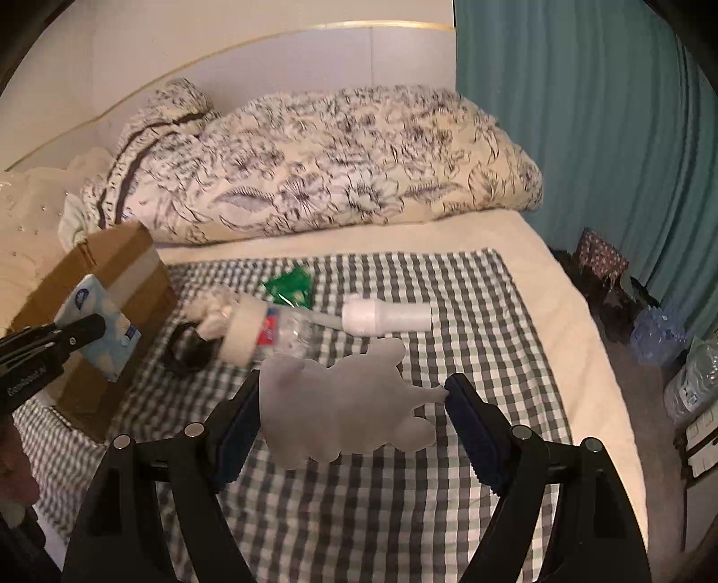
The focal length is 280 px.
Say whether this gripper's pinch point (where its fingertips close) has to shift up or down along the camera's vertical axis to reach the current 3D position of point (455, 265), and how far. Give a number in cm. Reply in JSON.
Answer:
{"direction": "up", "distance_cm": 9.0}

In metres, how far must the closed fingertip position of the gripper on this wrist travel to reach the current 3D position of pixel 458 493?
0.156

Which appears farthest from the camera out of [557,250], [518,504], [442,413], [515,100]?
[557,250]

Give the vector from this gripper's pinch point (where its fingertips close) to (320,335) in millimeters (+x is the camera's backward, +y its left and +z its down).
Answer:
(-196, 46, 4)

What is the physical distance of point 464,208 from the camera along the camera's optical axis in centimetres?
50.6

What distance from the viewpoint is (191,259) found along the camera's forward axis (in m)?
0.481

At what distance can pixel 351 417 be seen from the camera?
10.1 cm

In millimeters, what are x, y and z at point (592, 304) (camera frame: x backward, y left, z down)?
(-1102, -1260, 15)

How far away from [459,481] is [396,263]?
300 mm

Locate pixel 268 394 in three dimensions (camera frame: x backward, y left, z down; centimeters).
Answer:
(-9.5, 3.3, 3.4)

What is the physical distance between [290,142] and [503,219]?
47.8 cm

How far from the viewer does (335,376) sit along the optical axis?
109 mm

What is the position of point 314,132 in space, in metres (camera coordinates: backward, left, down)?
(-0.544, 0.100, -0.385)

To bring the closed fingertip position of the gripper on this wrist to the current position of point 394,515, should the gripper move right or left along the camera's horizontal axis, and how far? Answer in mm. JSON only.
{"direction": "right", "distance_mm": 27}

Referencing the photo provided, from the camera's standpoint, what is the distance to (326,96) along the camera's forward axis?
57.7 cm

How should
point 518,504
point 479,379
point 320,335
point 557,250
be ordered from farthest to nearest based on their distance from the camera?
point 557,250 > point 320,335 > point 479,379 > point 518,504

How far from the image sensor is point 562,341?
0.896ft

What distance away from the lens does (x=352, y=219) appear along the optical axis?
1.627 feet

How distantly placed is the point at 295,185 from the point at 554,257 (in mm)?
1505

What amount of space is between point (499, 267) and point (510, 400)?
0.662 ft

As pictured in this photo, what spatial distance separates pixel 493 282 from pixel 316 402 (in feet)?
1.069

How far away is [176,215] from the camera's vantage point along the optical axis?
0.456m

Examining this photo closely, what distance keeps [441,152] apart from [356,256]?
296mm

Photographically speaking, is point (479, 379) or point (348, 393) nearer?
point (348, 393)

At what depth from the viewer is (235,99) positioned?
0.908 m

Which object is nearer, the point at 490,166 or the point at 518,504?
the point at 518,504
